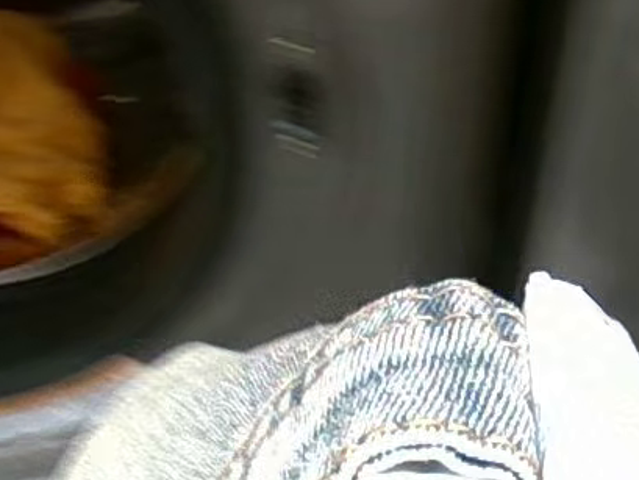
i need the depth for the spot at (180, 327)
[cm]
62.8 cm
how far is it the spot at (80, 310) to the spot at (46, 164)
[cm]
22.1 cm
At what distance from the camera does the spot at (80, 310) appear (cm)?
68.7 cm
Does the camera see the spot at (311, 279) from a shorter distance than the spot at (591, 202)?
No
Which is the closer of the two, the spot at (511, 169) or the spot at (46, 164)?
The spot at (511, 169)
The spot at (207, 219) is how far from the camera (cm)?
57.2 cm
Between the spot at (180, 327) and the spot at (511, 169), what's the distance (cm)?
22.3 cm
